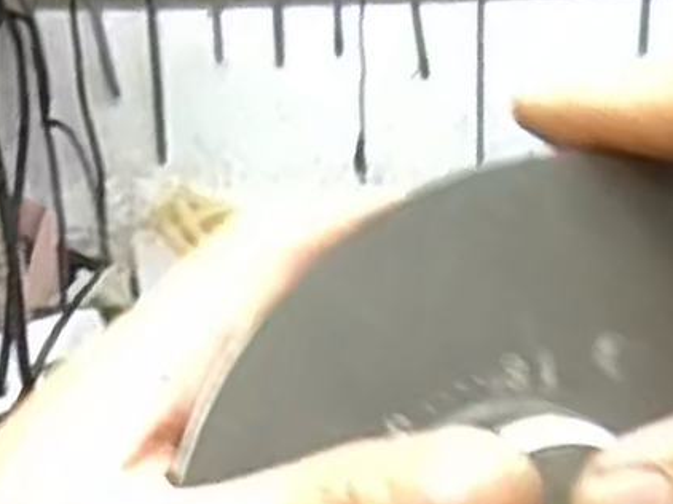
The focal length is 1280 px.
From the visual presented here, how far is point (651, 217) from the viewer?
24.7cm

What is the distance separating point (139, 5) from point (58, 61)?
2.54 inches

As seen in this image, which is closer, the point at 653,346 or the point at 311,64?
the point at 653,346

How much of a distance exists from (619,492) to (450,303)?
5.9 cm

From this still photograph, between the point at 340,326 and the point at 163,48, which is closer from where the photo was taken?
the point at 340,326

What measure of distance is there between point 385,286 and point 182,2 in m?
0.628

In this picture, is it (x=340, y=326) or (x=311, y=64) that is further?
(x=311, y=64)

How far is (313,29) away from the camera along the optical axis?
2.740 ft

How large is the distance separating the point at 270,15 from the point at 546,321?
0.626 metres

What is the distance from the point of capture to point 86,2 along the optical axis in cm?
81.8

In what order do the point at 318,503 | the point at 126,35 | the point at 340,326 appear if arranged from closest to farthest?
the point at 318,503 < the point at 340,326 < the point at 126,35

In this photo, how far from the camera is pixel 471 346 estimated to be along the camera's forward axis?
0.236 metres

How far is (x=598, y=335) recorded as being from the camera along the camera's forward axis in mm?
239

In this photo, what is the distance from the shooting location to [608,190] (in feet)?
0.809

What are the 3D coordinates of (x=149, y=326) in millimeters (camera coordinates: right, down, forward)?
(-37, 15, 251)

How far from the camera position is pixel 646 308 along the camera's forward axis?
24.1cm

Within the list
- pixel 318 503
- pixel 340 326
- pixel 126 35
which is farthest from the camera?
pixel 126 35

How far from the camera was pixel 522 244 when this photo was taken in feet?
0.792

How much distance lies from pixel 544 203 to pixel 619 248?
0.016 meters

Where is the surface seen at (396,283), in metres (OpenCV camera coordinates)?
(0.011, 0.006, 0.236)

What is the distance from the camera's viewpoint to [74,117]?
84.9 cm

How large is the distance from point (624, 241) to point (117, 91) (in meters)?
0.651

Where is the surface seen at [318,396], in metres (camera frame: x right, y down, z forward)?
(-0.003, 0.026, 0.231)
